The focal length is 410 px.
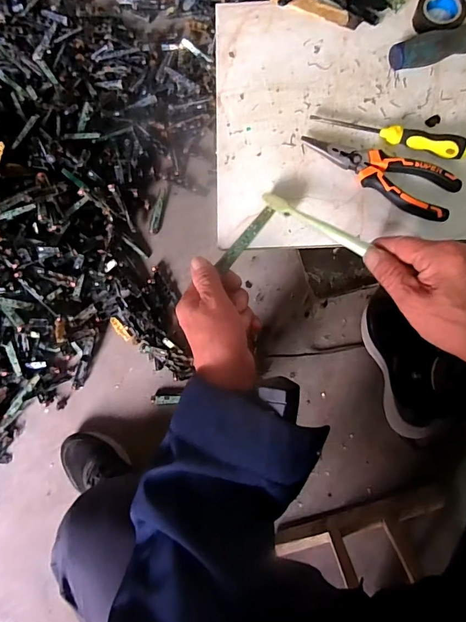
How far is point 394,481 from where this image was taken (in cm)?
75.7

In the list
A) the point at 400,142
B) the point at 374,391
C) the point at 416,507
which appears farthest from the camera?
the point at 374,391

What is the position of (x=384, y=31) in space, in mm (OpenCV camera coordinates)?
(166, -307, 416)

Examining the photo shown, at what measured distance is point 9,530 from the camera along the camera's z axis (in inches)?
31.49

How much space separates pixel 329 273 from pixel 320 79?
0.699 feet

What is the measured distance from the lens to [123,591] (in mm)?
312

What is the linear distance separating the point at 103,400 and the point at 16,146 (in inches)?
20.77

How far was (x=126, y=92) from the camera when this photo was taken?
0.874 meters

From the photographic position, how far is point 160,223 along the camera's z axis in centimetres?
86.9

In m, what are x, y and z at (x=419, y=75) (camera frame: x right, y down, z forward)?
(0.202, -0.255, 0.411)

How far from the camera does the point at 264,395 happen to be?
0.305 m

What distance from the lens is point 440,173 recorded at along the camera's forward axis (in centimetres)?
37.8

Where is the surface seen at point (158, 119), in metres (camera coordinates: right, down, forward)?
(-0.163, -0.423, 0.872)

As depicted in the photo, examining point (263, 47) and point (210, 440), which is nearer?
point (210, 440)

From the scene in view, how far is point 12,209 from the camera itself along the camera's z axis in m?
0.730

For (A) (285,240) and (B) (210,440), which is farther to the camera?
(A) (285,240)

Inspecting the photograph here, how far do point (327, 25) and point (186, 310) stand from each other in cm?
35.3

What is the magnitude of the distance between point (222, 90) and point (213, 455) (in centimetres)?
36.1

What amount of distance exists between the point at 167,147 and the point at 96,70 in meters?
0.248

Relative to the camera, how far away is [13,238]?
2.443ft

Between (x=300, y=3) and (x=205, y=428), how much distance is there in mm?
455

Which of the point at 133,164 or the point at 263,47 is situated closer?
the point at 263,47

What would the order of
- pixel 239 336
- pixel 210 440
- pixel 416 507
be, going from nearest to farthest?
pixel 210 440
pixel 239 336
pixel 416 507
